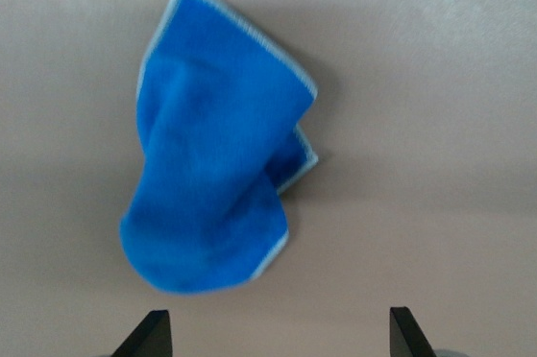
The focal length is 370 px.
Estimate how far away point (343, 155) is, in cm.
27.7
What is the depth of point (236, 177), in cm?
24.0
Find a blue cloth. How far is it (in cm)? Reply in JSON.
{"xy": [224, 97], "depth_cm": 24.5}
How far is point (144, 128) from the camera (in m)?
0.270
